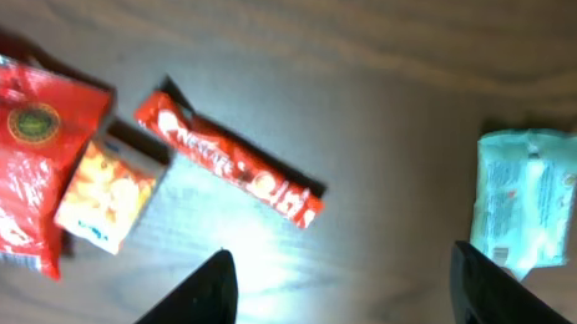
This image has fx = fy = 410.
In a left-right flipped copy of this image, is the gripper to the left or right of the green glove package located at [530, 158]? right
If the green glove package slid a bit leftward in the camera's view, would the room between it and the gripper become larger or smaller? smaller
